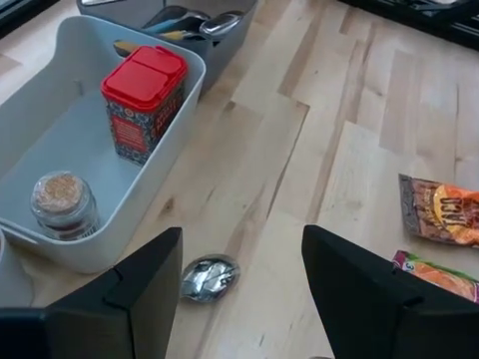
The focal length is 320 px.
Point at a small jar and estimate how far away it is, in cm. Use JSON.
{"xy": [62, 200], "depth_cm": 20.5}
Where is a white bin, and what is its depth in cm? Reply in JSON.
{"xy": [44, 135], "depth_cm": 30.5}
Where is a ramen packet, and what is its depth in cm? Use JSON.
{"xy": [452, 214], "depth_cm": 31.3}
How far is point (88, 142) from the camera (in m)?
0.307
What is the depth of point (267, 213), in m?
0.295
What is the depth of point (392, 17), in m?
0.528
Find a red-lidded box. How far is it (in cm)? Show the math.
Position in the image: (144, 86)
Edge pixels: (114, 137), (169, 50)
Span in pixels = √((169 - 114)² + (137 - 50)²) = 103 px
Real span ≈ 8.5 cm
Distance from the camera = focal length × real span / span in pixels = 320 × 8.5 / 103 = 26.4 cm
